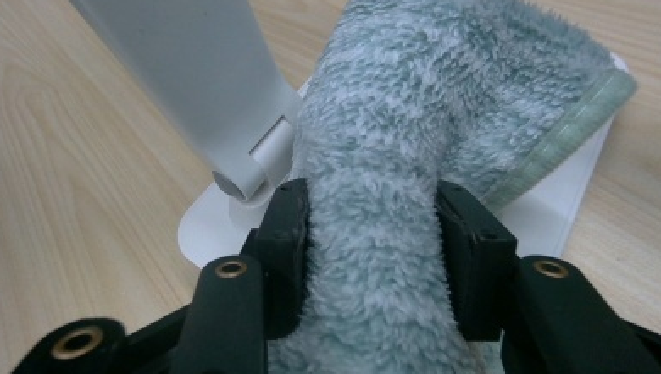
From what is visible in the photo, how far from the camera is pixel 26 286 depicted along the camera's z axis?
15.8 centimetres

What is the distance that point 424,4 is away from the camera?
0.348 ft

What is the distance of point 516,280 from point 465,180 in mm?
39

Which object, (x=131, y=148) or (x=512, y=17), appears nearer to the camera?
(x=512, y=17)

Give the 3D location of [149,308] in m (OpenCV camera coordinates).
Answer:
(-0.070, 0.047, 0.143)

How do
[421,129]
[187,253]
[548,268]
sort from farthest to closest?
[187,253], [421,129], [548,268]

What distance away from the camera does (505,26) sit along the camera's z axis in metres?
0.094

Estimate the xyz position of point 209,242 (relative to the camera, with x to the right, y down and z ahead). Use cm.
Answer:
(-5.0, 2.3, 15.3)

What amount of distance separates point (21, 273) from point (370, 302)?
0.172 metres

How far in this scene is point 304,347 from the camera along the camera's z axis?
0.070 metres

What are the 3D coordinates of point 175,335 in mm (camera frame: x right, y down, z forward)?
(-27, 26, 64)

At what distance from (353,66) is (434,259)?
49mm

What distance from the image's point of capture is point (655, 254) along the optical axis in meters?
0.121

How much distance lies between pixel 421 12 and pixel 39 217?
194 millimetres

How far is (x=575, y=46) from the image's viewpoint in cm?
9.1

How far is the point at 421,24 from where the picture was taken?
0.105 metres

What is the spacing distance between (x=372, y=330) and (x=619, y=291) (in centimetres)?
10.0

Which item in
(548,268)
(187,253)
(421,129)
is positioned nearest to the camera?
(548,268)

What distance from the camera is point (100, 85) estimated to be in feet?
0.767

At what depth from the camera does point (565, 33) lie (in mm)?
92

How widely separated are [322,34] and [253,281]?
193mm

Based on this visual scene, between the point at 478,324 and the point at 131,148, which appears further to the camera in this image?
the point at 131,148

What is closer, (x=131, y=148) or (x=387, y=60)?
(x=387, y=60)
